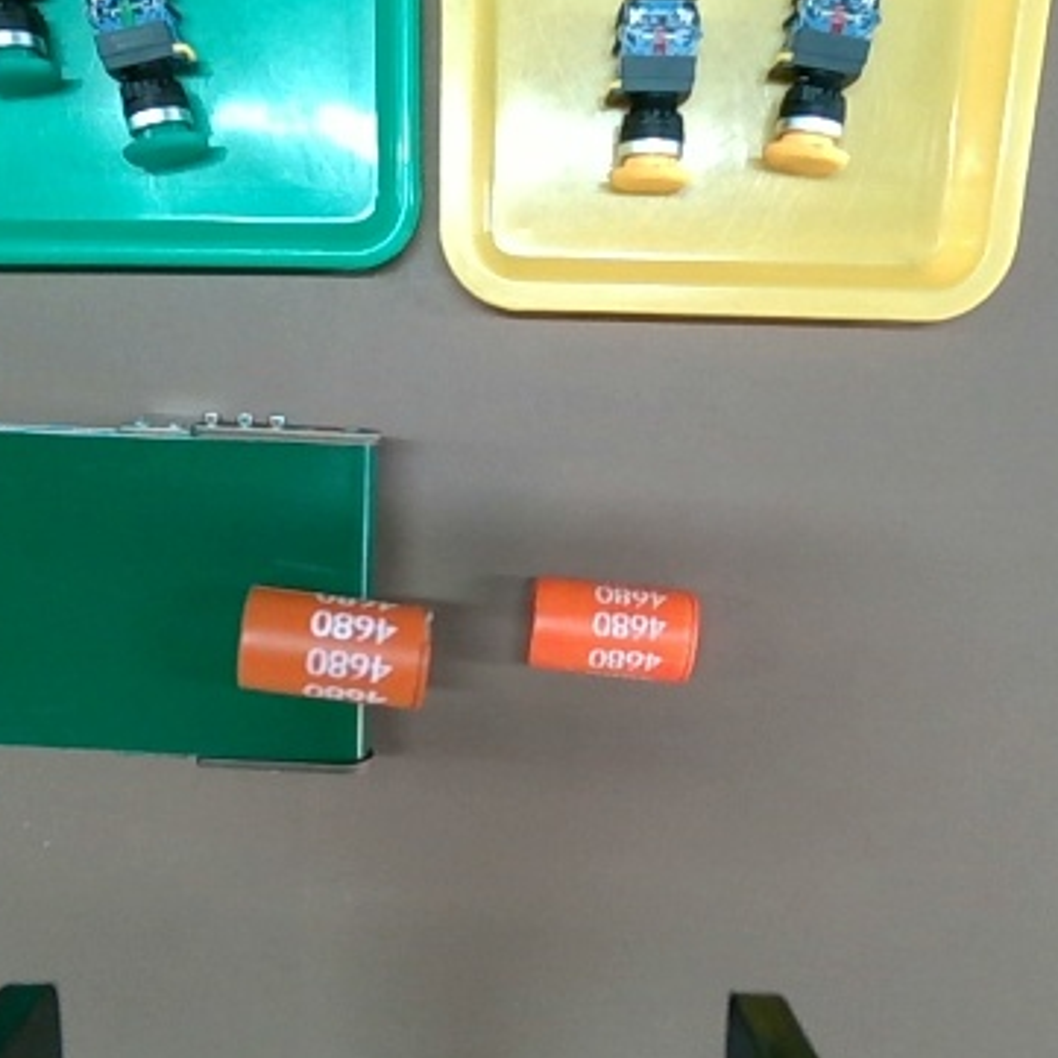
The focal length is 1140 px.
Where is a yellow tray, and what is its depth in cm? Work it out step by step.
Position in the image: (707, 285)
Edges: (441, 112), (1036, 112)
Size in the image = 1036 - 441 = 595 px
Actual size ≈ 26.8 cm
Depth = focal length × actual size / size in the image = 1140 × 26.8 / 595 = 51.3 cm
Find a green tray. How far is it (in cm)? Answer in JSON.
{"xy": [153, 230], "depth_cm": 53.1}
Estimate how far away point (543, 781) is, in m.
0.615
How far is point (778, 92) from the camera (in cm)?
52.5
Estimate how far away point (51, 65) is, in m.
0.506
